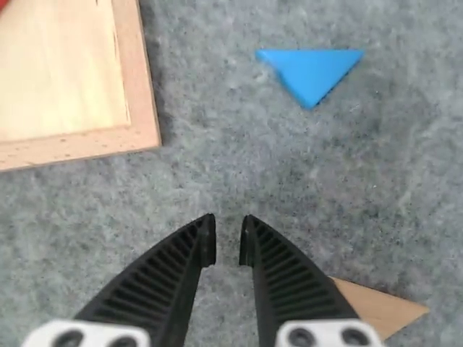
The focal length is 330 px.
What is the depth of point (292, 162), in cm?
15.0
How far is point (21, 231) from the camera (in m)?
0.14
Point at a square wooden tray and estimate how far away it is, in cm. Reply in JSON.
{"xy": [77, 100], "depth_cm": 13.6}
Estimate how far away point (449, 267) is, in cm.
16.0
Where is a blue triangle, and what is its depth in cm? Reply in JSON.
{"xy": [309, 72], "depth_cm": 14.4}
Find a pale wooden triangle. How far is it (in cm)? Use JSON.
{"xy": [386, 312], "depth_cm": 14.9}
